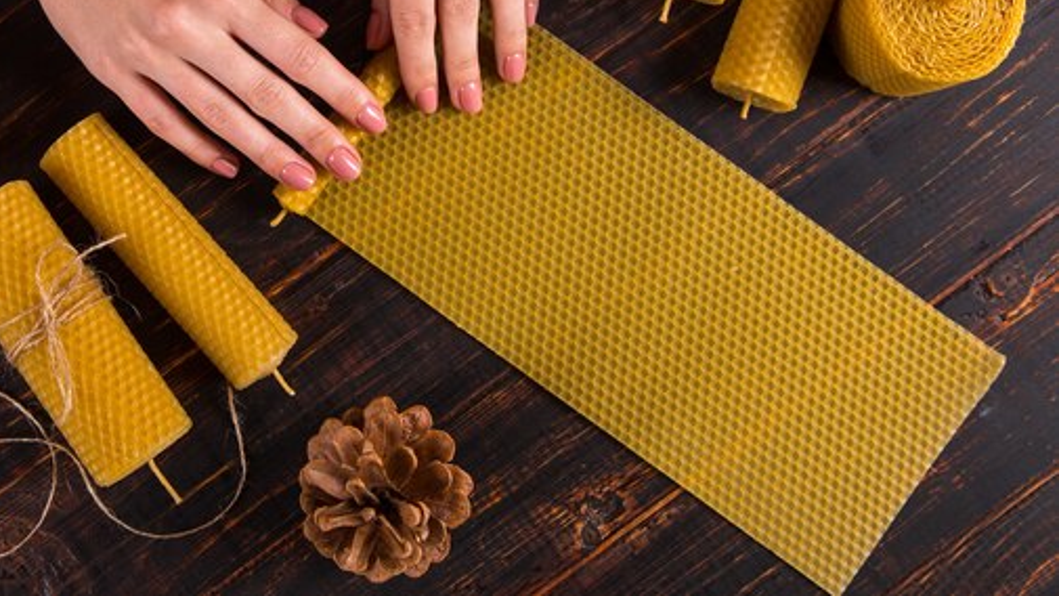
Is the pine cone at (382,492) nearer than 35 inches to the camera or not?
yes

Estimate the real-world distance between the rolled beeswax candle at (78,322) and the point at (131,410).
1.6 inches

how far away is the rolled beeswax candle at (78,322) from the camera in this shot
24.7 inches

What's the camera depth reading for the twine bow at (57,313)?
24.6 inches

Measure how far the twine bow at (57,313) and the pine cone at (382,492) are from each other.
5.6 inches

